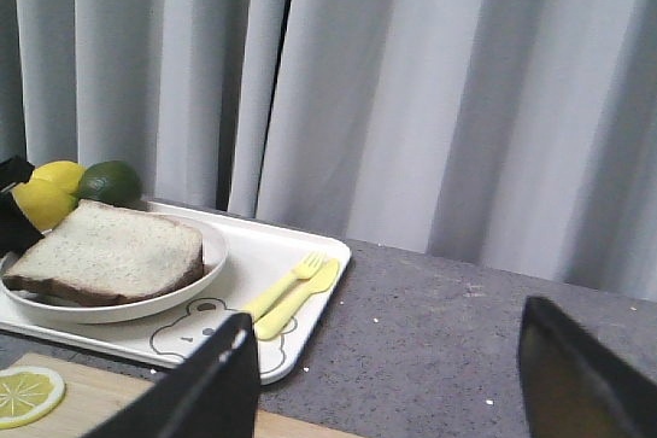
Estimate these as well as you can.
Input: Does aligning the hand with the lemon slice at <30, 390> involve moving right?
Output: no
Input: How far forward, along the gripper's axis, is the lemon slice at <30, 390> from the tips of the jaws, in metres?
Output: 0.229 metres
